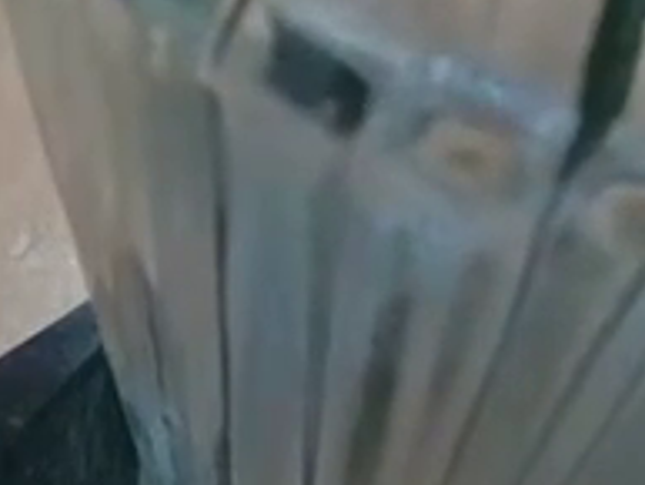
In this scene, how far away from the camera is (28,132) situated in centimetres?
12.6

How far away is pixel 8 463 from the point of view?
0.07 meters

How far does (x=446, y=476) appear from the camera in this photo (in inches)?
2.73

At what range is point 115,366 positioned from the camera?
9.1 cm
